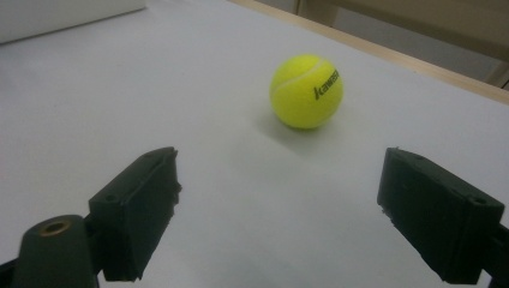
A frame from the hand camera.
**Does the ball at (306,91) have a width larger than 80mm? Write 1 for yes and 0 for no.**
0

**Range to the ball at (306,91)? [mm] Just the number.**
216

